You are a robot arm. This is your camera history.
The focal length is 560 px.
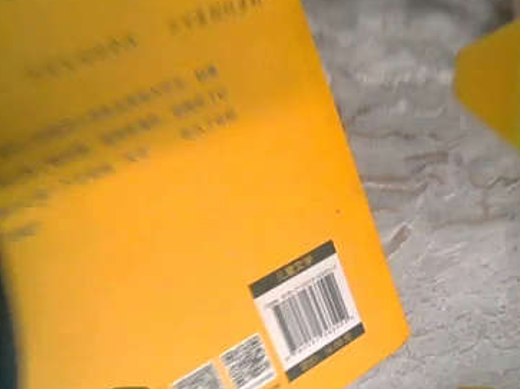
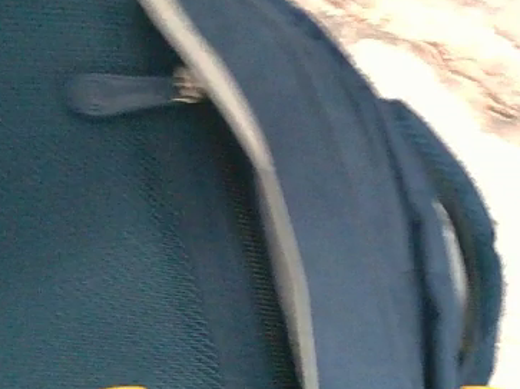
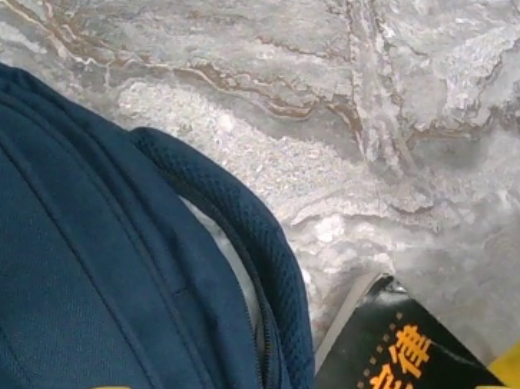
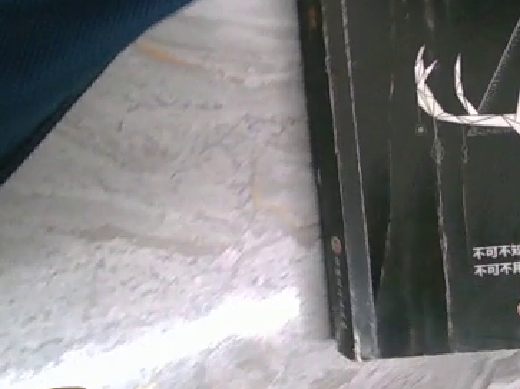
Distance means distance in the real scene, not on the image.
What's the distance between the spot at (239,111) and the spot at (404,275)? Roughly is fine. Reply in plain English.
Roughly 3 inches.
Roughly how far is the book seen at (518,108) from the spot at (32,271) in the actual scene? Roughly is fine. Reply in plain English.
Somewhere around 6 inches.
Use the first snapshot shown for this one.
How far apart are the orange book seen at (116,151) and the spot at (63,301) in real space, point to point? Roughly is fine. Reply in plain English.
approx 2 inches
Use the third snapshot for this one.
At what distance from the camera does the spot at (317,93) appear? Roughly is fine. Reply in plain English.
About 15 inches.
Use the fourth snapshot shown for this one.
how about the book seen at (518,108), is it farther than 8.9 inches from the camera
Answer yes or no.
no
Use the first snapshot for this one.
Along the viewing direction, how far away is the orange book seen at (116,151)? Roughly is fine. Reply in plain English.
About 6 inches.
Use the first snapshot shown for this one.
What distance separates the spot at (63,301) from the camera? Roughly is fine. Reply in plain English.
6 inches.
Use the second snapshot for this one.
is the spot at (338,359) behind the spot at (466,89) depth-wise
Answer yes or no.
no
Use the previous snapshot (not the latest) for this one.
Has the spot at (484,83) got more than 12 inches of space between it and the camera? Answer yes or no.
yes
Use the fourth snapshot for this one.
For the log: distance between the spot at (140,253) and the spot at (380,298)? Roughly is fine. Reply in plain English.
Straight line: 3 inches.
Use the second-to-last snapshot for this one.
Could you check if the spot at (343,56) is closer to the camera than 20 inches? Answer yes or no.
yes
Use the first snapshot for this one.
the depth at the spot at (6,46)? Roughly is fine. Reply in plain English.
Depth: 6 inches.
